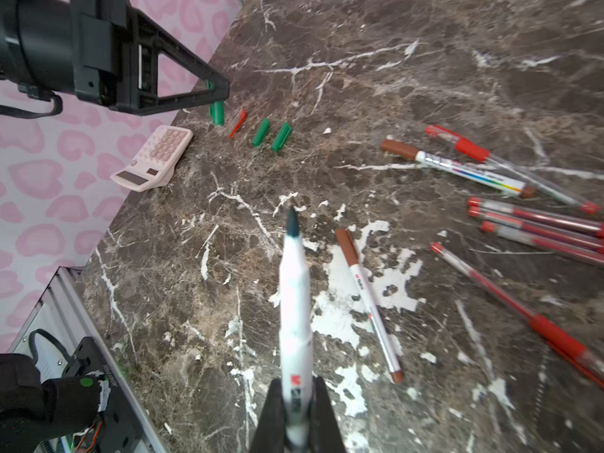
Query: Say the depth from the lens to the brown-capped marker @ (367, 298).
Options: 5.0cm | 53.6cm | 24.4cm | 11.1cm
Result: 24.4cm
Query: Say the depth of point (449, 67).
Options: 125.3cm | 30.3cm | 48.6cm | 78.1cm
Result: 30.3cm
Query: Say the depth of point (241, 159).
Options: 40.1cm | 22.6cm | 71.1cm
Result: 40.1cm
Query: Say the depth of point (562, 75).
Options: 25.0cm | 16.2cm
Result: 25.0cm
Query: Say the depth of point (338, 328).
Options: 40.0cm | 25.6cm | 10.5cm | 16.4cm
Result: 25.6cm
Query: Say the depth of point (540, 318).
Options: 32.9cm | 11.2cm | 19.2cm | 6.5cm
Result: 19.2cm
